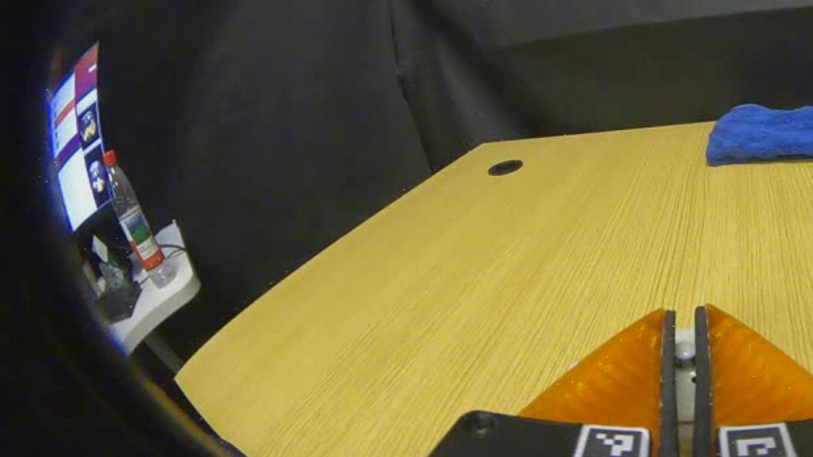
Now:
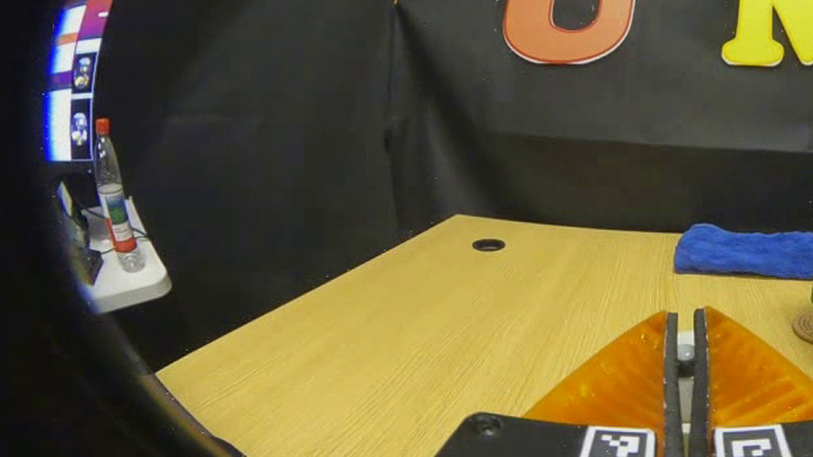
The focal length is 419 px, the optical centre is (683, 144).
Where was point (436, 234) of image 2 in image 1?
[451, 170]
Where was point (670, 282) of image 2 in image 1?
[701, 179]
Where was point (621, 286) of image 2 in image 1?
[642, 190]
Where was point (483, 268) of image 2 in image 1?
[497, 194]
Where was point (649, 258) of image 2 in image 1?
[679, 152]
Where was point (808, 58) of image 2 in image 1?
out of view
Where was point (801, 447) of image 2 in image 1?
on the gripper
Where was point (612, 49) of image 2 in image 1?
out of view
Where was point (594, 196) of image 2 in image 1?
[620, 95]
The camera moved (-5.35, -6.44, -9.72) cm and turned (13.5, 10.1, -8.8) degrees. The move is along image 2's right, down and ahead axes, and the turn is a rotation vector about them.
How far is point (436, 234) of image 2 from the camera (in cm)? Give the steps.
In image 1: (451, 170)
Lens distortion: too large to triangulate
Depth by eye ≈ 60.9 cm
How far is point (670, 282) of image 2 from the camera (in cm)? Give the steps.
In image 1: (701, 179)
Lens distortion: too large to triangulate
Depth by eye ≈ 51.5 cm
